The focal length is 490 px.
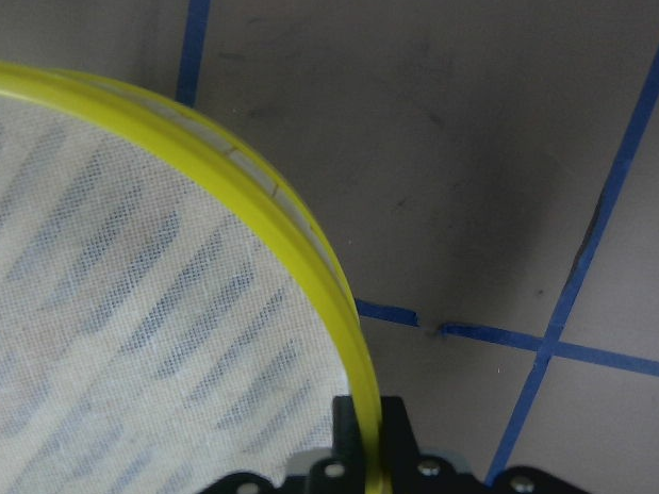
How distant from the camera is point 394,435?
0.131m

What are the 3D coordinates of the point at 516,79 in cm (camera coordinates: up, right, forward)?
(8.7, 9.7, 25.4)

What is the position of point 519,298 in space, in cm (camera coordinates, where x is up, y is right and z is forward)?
(-3.1, 11.3, 29.3)

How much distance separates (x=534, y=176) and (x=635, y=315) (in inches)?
4.43

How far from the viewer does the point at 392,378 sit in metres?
0.308

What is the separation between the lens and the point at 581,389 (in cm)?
31.3

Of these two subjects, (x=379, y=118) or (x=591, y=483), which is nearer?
(x=379, y=118)

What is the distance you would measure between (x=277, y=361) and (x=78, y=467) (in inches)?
3.18

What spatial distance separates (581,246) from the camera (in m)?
0.283

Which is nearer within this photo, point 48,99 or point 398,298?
point 48,99

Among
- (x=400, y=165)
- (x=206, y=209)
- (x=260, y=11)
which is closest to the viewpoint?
(x=206, y=209)

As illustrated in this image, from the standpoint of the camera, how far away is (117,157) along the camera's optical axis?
5.61 inches

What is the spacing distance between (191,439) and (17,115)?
115 millimetres

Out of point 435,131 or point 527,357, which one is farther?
point 527,357

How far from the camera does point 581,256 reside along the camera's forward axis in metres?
0.285

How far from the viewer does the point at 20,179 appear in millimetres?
144

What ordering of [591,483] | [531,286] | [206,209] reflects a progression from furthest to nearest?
[591,483], [531,286], [206,209]

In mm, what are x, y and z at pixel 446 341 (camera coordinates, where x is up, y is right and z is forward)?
(-58, 72, 301)

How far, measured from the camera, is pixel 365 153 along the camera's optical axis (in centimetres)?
26.5

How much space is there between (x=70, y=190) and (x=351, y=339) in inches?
3.68

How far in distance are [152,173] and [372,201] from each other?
0.489 ft

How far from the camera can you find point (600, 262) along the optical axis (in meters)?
0.286

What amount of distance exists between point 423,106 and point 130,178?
0.540ft
